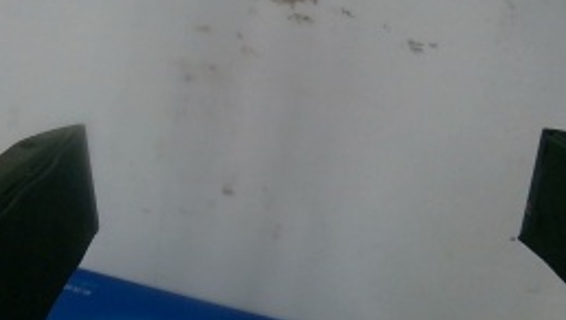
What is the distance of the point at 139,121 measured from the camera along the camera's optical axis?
29.8 centimetres

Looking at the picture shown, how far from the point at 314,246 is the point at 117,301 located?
0.13 m

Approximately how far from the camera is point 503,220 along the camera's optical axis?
0.944 ft

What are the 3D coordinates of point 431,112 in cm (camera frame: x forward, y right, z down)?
(27.7, 8.5, -2.8)

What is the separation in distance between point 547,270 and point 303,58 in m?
0.19

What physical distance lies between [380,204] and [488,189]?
2.44 inches

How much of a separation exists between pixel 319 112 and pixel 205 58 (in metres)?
0.08

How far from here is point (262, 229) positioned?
30.5 cm

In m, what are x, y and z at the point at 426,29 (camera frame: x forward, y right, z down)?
(0.267, 0.081, -0.074)

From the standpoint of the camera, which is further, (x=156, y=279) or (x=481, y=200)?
(x=156, y=279)

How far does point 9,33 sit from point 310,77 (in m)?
0.20

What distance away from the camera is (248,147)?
294 millimetres

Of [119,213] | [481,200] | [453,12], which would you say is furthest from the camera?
[119,213]

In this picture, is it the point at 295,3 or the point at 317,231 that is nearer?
the point at 295,3

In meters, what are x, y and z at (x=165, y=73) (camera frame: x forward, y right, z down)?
(0.289, -0.073, -0.054)

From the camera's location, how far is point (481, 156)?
0.28 metres

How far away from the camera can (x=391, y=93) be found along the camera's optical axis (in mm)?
277

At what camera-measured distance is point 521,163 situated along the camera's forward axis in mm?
279

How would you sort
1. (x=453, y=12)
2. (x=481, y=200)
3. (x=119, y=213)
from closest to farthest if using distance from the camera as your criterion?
(x=453, y=12)
(x=481, y=200)
(x=119, y=213)

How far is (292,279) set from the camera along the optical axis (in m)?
0.31

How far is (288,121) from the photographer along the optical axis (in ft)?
0.94

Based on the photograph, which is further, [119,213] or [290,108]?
[119,213]

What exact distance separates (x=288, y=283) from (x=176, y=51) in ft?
0.54
